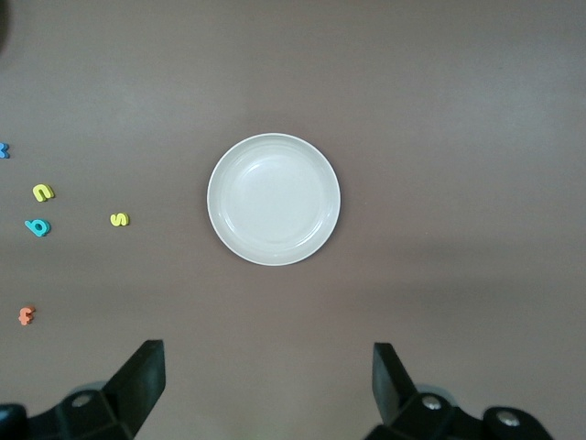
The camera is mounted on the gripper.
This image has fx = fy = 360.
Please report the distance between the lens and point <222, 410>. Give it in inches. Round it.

24 in.

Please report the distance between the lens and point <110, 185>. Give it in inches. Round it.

22 in.

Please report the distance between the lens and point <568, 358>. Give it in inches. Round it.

23 in.

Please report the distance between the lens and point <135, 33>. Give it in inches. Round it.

20 in.

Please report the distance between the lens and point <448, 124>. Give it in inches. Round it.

21 in.

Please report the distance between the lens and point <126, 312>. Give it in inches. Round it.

23 in.

